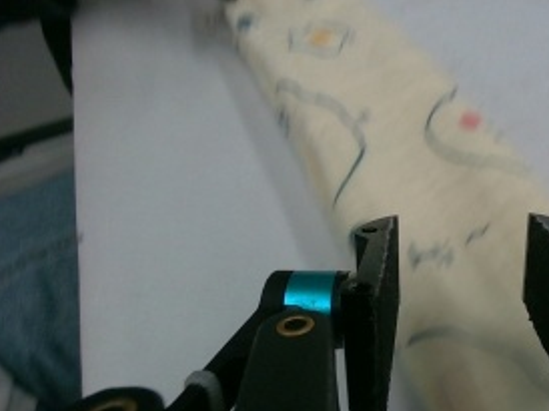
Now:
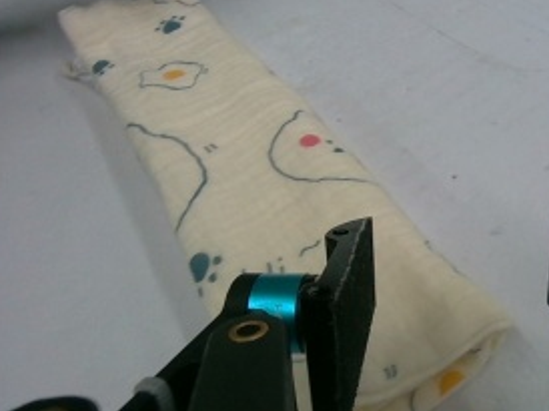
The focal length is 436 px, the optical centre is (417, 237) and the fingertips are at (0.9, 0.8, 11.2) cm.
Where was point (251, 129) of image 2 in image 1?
[405, 102]
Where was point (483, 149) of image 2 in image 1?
out of view
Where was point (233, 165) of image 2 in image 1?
[389, 138]
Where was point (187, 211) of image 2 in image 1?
[347, 180]
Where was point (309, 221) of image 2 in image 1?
[472, 206]
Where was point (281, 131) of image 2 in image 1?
[437, 107]
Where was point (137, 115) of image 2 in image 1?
[288, 75]
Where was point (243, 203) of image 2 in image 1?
[403, 179]
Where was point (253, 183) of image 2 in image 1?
[411, 159]
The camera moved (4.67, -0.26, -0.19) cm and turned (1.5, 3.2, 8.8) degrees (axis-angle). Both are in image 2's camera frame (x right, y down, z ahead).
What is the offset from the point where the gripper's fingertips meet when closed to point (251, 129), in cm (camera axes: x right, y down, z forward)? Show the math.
In image 1: (405, 102)
Lens distortion: small
Without the rotation = (405, 102) rotated by (-1.5, -3.2, -8.8) degrees = (361, 119)
Parallax in x = 361 − 251 = 110 px
Pixels from centre = 361 − 417 = -56 px
Depth = (focal length × move right − pixels from centre × move ahead) / parallax = (436 × 4.67 − (-56) × (-0.19)) / 110 = (2036.12 − 10.64) / 110 = 2025.48 / 110 = 18.4 cm
Right of the camera = (x − centre x) × depth / focal length = (251 − 417) × 18.4 / 436 = -7.0 cm
Down from the camera = (y − centre y) × depth / focal length = (129 − 237) × 18.4 / 436 = -4.6 cm
Offset = (right, down, depth) − fingertips = (-7.0, -4.6, 18.4) − (0.9, 0.8, 11.2) = (-7.9, -5.4, 7.2) cm
Is that point where the fingertips would close? no
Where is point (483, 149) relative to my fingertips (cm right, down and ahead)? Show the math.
In image 1: out of view, so can't triangulate
Depth by eye ≈ 18.4 cm
Right of the camera = (x − centre x) × depth / focal length = (483 − 417) × 18.4 / 436 = 2.8 cm
Down from the camera = (y − centre y) × depth / focal length = (149 − 237) × 18.4 / 436 = -3.7 cm
Offset = (right, down, depth) − fingertips = (2.8, -3.7, 18.4) − (0.9, 0.8, 11.2) = (1.9, -4.5, 7.2) cm
Is that point where the fingertips would close? no
